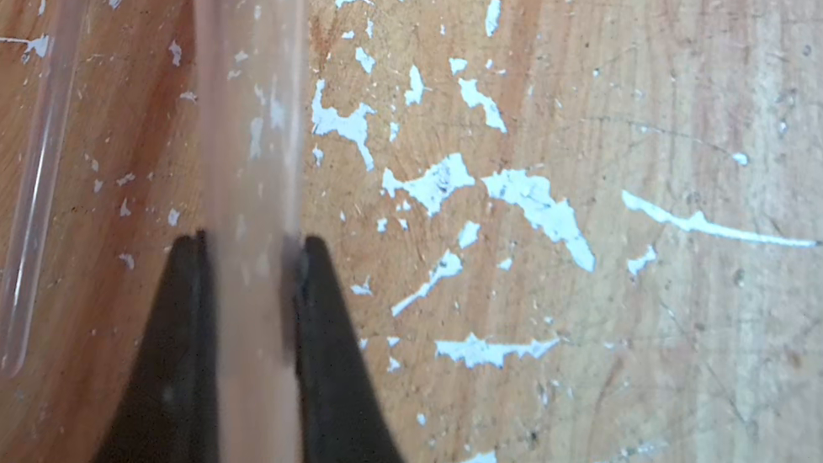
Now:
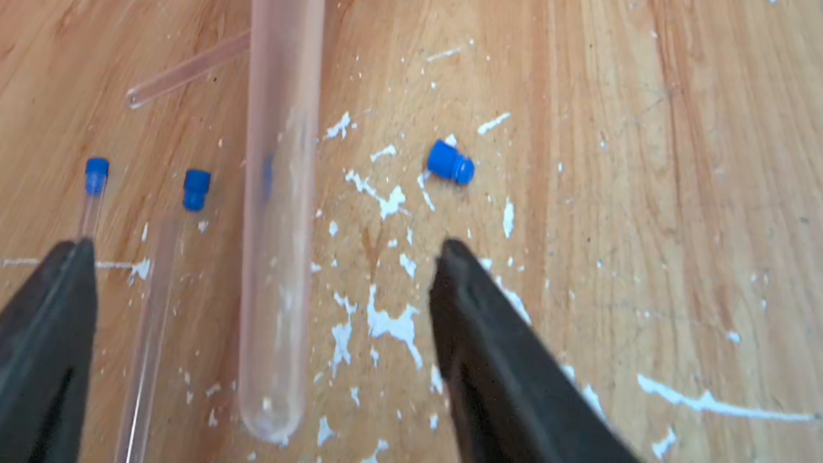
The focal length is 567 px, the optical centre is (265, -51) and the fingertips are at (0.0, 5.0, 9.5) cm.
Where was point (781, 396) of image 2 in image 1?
[782, 221]
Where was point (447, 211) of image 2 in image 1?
[418, 3]
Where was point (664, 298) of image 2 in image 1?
[667, 113]
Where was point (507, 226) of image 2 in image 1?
[490, 24]
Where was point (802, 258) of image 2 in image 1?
out of view
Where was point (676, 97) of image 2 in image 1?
out of view
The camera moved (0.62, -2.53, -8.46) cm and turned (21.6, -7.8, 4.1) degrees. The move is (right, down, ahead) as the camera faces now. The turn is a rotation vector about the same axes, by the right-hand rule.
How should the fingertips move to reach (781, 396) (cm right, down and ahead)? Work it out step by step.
Same point in image 1: (782, 221)
Lens distortion: small
Corrected for the turn = (782, 221) rotated by (-21.6, 7.8, -4.1) degrees = (1220, 593)
Disparity in x = 1220 - 781 = 439 px
Pixels from centre = 1220 - 265 = 955 px
Depth = (focal length * move right - pixels from centre * move ahead) / disparity = (567 * 0.62 - 955 * (-8.46)) / 439 = (351.54 - (-8079.3)) / 439 = 8430.84 / 439 = 19.2 cm
Right of the camera: about 17.5 cm
Down from the camera: about 14.2 cm
From the fingertips = (right, down, depth) - fingertips = (17.5, 14.2, 19.2) - (0.0, 5.0, 9.5) = (17.5, 9.2, 9.7) cm
Between the fingers? no
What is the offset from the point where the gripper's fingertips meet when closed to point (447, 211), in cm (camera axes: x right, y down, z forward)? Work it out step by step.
Same point in image 1: (418, 3)
Lens distortion: small
Corrected for the turn = (418, 3) rotated by (-21.6, 7.8, -4.1) degrees = (542, 231)
Disparity in x = 542 - 447 = 95 px
Pixels from centre = 542 - 265 = 277 px
Depth = (focal length * move right - pixels from centre * move ahead) / disparity = (567 * 0.62 - 277 * (-8.46)) / 95 = (351.54 - (-2343.42)) / 95 = 2694.96 / 95 = 28.4 cm
Right of the camera: about 9.1 cm
Down from the camera: about 12.3 cm
From the fingertips = (right, down, depth) - fingertips = (9.1, 12.3, 28.4) - (0.0, 5.0, 9.5) = (9.1, 7.3, 18.9) cm
Between the fingers? no
